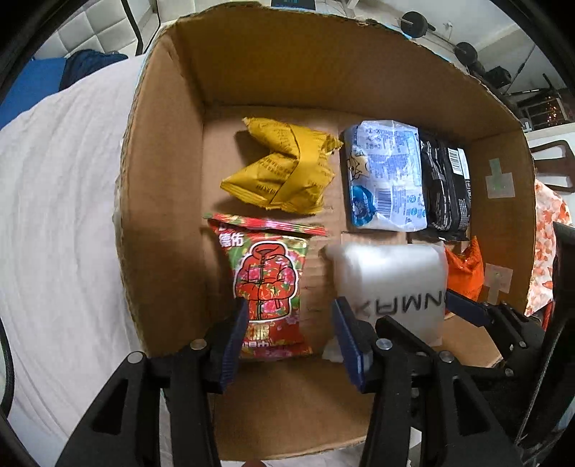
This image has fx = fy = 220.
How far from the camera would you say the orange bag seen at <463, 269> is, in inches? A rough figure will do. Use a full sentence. The orange bag seen at <463, 269> is at a depth of 7 inches.
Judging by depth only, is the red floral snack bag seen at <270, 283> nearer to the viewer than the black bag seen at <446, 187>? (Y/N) Y
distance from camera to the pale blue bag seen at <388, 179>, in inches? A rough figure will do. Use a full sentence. The camera is separated from the pale blue bag seen at <388, 179> by 6 inches.
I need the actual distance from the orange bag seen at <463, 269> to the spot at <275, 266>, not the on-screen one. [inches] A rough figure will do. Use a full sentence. The orange bag seen at <463, 269> and the spot at <275, 266> sit about 7 inches from each other.
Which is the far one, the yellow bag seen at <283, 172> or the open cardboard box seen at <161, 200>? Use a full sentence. Seen from the camera, of the yellow bag seen at <283, 172> and the open cardboard box seen at <161, 200> the further one is the yellow bag.
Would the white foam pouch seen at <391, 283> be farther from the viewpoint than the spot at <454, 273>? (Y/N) N
